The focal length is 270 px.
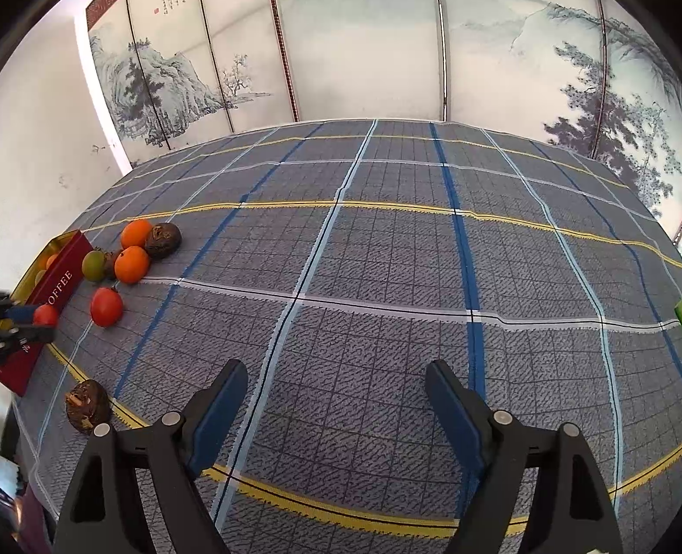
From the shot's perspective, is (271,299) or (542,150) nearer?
(271,299)

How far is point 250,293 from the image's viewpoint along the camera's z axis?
168mm

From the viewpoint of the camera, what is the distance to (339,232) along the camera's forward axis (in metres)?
0.202

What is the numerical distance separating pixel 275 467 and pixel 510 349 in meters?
0.130

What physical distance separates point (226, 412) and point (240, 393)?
1.7cm

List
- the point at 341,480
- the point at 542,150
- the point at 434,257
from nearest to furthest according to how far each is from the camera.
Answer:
the point at 341,480 → the point at 434,257 → the point at 542,150

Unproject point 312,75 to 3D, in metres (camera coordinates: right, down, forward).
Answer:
(-0.086, -0.650, 0.681)

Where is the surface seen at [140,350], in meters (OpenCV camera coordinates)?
(-0.138, 0.049, 0.142)

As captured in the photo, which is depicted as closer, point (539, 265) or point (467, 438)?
point (467, 438)

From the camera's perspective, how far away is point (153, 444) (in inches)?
1.97

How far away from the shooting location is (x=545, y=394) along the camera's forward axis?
0.096 metres

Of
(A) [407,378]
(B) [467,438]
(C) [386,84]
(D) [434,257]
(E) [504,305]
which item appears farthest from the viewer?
(C) [386,84]

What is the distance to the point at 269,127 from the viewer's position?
0.518 m

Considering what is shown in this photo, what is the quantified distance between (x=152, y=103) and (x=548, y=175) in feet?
5.636

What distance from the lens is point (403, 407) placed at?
0.354 feet

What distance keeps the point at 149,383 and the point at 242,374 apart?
0.271 feet

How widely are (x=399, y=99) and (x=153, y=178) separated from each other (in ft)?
2.316

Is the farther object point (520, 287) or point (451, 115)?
point (451, 115)

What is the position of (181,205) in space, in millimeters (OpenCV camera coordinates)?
(-204, -95, 293)

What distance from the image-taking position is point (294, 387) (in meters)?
0.121

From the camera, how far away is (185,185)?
0.344 m

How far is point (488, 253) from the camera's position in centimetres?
16.9

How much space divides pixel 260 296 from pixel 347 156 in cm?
23.1
